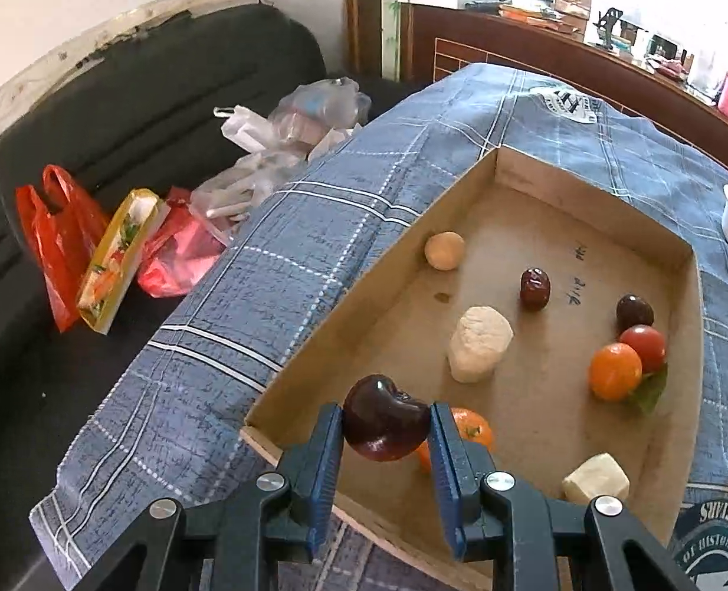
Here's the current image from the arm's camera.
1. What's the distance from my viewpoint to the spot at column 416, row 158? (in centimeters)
30.3 centimeters
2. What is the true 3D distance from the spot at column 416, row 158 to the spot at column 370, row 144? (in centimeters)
5.9 centimeters
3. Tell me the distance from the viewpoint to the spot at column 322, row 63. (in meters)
1.075 meters
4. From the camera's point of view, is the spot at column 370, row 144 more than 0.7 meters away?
no
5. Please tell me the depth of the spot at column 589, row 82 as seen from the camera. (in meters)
0.636 meters
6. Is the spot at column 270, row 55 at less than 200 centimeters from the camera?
yes
